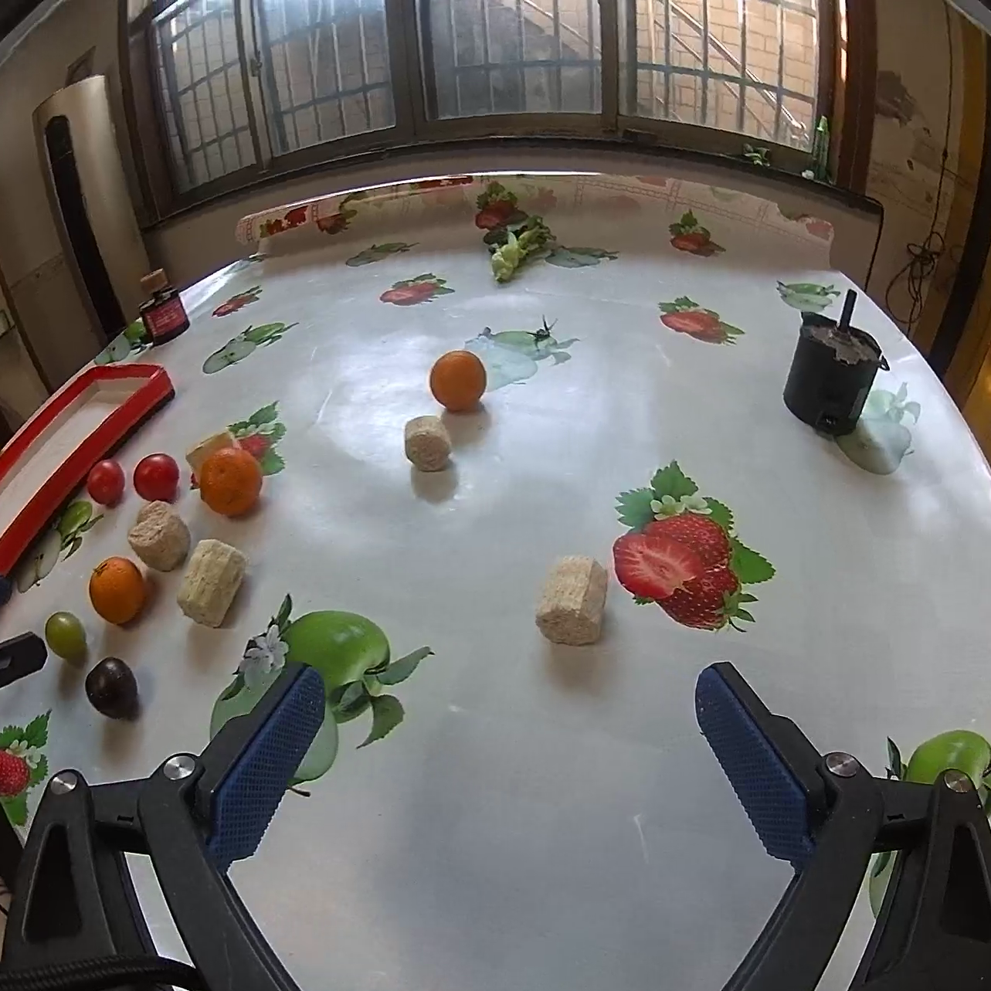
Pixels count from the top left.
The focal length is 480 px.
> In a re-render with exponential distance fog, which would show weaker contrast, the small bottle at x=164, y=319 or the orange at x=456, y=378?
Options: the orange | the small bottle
the small bottle
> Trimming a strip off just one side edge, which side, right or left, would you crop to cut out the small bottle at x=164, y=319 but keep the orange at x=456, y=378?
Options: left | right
left
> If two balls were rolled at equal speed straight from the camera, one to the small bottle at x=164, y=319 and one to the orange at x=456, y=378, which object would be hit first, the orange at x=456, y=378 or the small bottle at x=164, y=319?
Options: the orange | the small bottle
the orange
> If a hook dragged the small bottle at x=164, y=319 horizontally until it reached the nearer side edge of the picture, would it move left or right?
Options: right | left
left
